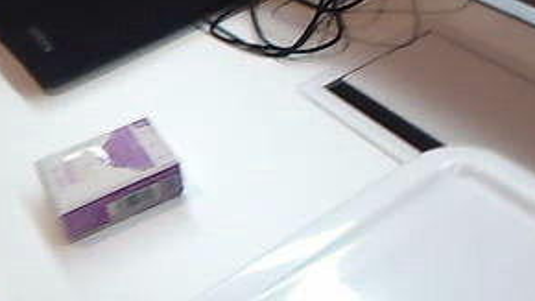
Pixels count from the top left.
How wide do my fingers need to spread to hold the box at pixel (x=111, y=178)?

2.9 inches

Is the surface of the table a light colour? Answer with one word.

Yes

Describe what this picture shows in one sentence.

A small purple and white box sits on a white table, with a flat black object and tangled black cables behind it and part of a shiny, pale plastic object in the lower right corner.

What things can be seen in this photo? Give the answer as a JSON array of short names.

["purple and white box", "black cables", "flat black object", "clear or white plastic object with a raised rim", "white table", "dark slot in the table"]

